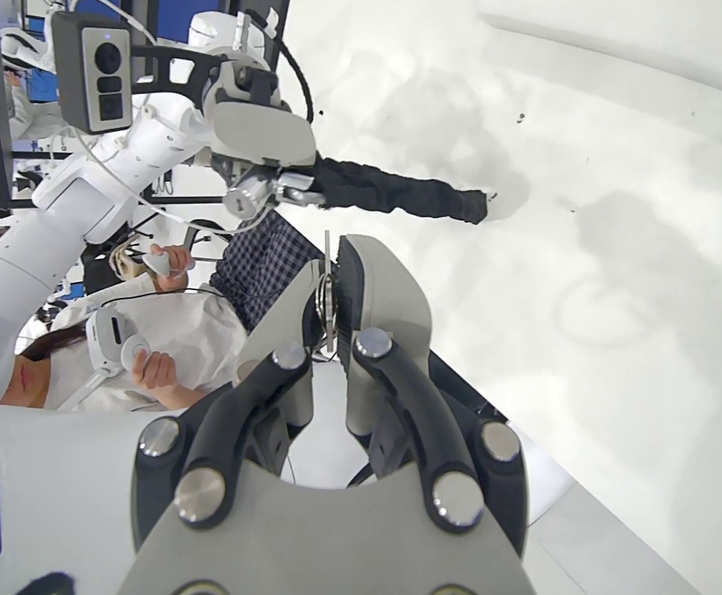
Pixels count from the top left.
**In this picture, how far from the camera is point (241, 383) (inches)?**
It's roughly 3.2 inches from the lens.

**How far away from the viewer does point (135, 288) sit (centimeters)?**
Maybe 83.3 centimeters.

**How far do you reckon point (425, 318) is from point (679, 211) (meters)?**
They're about 0.303 meters apart.

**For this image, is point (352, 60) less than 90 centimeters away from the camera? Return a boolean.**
True

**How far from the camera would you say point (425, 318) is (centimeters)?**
Close to 9.6 centimeters.

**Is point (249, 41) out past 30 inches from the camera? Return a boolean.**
False

